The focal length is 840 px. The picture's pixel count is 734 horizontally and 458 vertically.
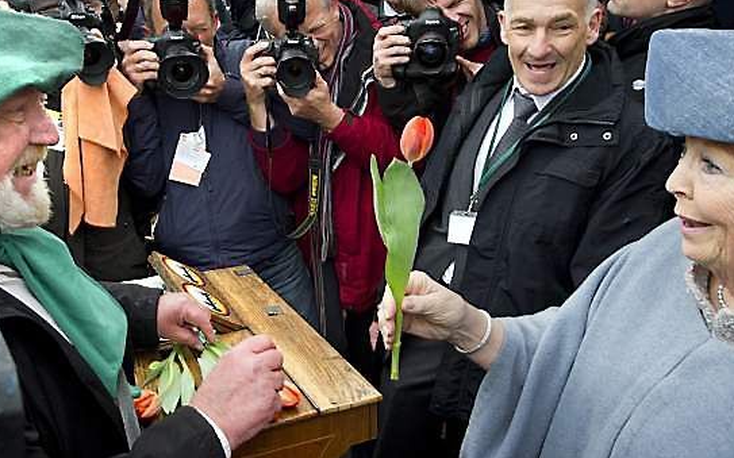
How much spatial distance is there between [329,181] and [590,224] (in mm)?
1103

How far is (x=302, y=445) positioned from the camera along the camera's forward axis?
1.79m

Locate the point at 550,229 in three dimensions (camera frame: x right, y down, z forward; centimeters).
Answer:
(52, 0, 236)

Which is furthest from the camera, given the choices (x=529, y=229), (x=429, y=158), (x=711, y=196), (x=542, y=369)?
(x=429, y=158)

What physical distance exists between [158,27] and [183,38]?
46 centimetres

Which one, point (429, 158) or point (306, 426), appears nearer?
point (306, 426)

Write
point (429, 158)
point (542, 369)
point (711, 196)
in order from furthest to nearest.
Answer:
point (429, 158) → point (542, 369) → point (711, 196)

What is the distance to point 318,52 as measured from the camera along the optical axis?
3.02 metres

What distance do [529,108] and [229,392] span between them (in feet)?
4.45

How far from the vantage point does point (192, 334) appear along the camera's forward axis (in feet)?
6.60

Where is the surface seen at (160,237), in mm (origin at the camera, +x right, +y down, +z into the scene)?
(-760, 30, 3047)

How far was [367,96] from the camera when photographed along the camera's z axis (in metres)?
3.14

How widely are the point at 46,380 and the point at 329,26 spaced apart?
2.04 m

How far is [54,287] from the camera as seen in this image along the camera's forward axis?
5.35 ft

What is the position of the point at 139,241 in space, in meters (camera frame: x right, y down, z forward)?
(-0.83, 0.04, 3.03)

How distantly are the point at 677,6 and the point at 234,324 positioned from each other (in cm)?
210

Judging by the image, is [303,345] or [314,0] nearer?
[303,345]

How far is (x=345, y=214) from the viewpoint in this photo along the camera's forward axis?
317cm

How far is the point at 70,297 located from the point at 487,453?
3.09 ft

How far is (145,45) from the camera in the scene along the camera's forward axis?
2.94 meters

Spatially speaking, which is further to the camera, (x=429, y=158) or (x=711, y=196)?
(x=429, y=158)

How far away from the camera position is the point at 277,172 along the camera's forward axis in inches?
121

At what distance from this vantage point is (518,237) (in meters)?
2.39
